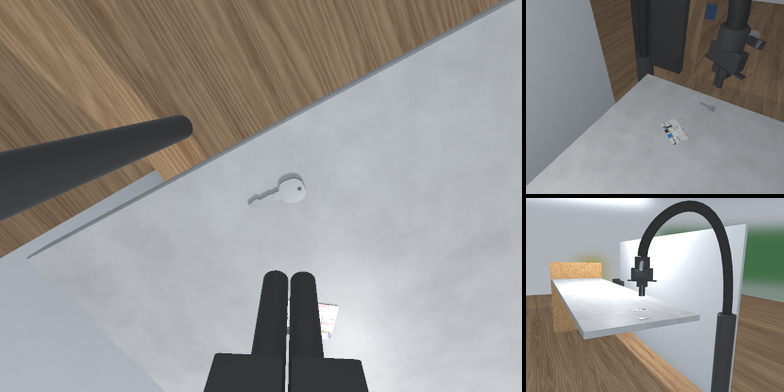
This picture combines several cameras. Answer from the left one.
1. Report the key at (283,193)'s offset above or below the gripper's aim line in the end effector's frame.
Just 7 millimetres up.
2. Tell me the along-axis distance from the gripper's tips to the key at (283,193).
Approximately 105 millimetres.
